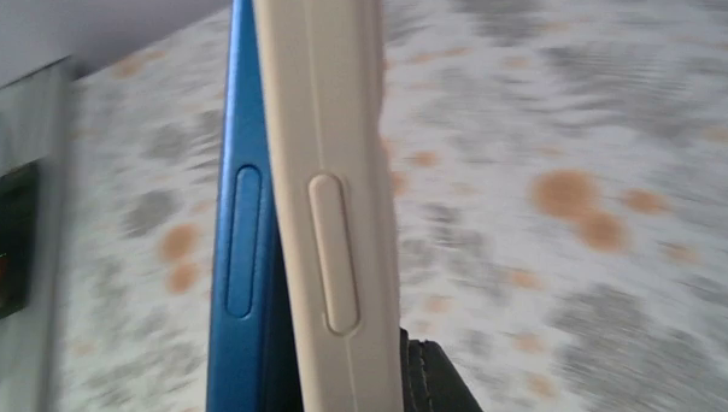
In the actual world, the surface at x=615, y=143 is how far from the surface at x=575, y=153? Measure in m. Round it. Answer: 0.03 metres
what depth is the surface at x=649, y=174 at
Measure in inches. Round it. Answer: Around 15 inches.
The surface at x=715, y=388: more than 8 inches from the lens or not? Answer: Yes.
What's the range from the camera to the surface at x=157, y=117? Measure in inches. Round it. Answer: Estimated at 24 inches.
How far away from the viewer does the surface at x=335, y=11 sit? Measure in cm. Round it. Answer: The surface at x=335, y=11 sits about 5 centimetres away.
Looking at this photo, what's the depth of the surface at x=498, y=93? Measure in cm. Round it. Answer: About 47 centimetres from the camera.
